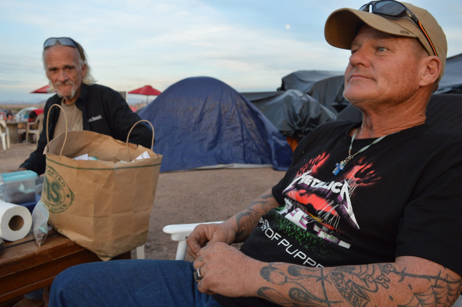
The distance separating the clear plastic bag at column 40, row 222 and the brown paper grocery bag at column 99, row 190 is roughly 6.6 inches.
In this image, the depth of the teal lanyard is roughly 36.6 inches.
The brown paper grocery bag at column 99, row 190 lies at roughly 36.9 inches from the camera.
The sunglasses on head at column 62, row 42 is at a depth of 61.9 inches.
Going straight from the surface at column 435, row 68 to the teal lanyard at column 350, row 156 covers 11.2 inches.
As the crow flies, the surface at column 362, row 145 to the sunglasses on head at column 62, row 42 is 51.2 inches.
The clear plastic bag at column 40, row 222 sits 36.7 inches from the camera.
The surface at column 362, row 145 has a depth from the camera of 36.6 inches.
